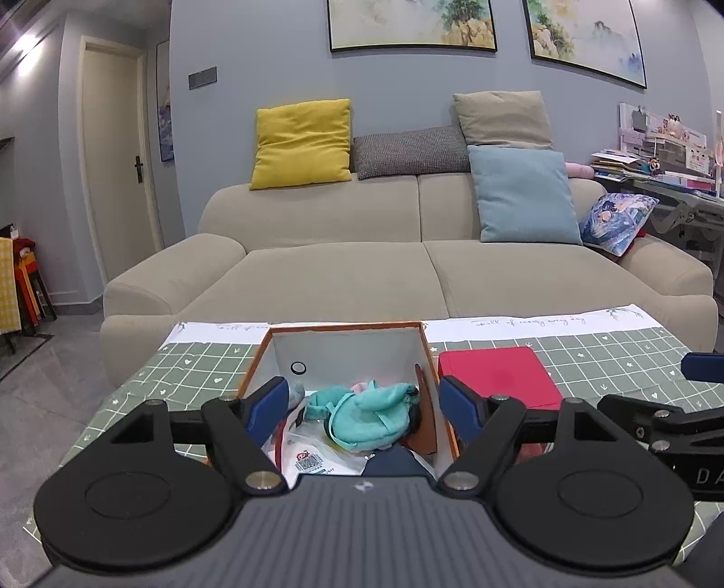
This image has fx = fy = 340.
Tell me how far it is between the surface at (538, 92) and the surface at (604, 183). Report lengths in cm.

54.6 cm

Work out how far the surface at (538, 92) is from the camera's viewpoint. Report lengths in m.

1.213 m

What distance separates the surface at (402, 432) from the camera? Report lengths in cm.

38.3 cm

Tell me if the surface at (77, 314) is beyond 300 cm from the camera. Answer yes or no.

no

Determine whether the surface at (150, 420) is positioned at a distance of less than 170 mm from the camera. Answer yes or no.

yes

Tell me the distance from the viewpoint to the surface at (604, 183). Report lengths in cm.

126.3 cm

